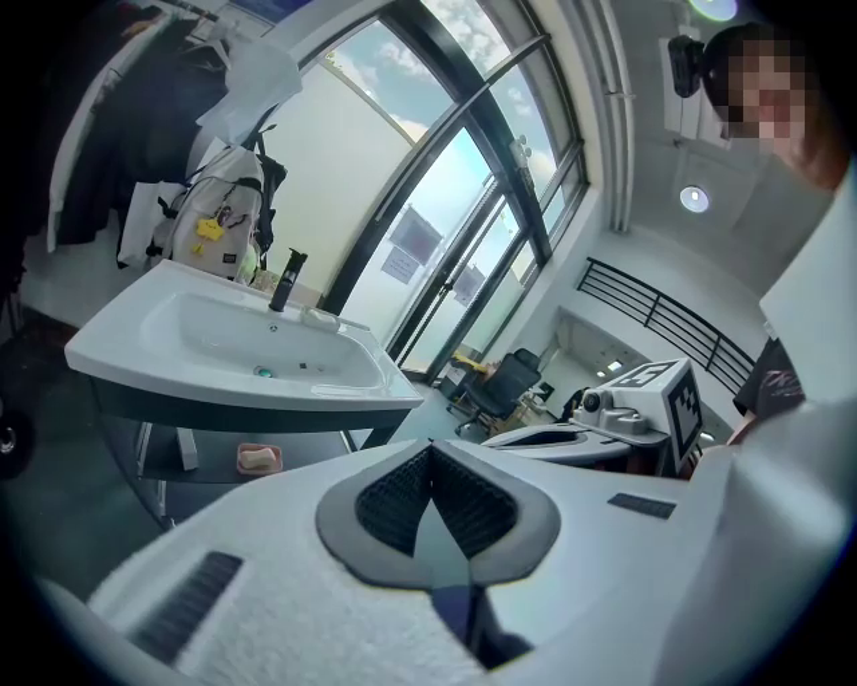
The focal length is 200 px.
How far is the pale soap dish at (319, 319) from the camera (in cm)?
59.5
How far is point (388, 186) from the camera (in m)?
1.150
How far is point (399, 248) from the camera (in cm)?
148.3
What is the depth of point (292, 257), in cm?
44.5
